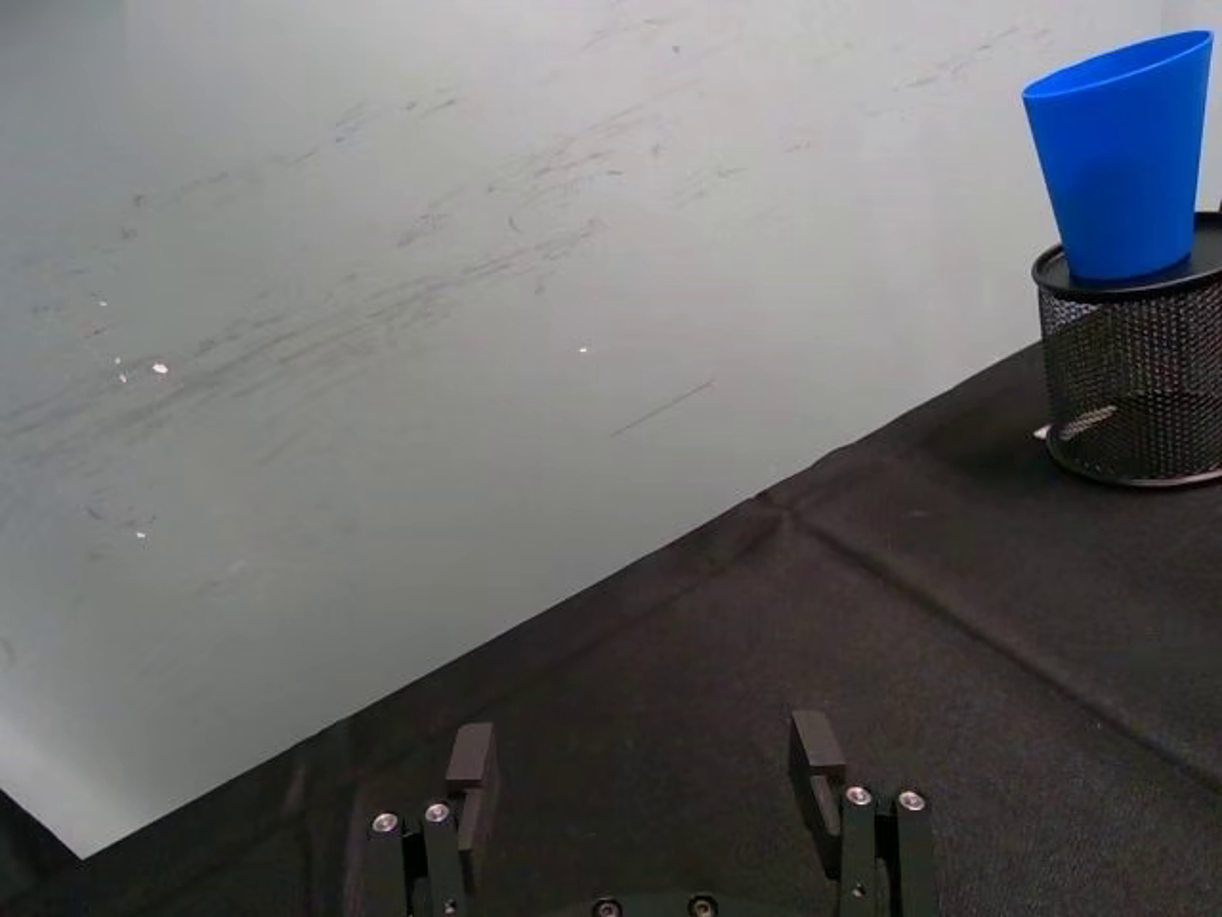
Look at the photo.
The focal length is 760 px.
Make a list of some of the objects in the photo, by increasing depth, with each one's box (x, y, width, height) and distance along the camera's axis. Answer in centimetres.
1. blue plastic cup: [1023, 31, 189, 250]; 28.2 cm
2. black mesh basket: [1033, 214, 189, 273]; 31.4 cm

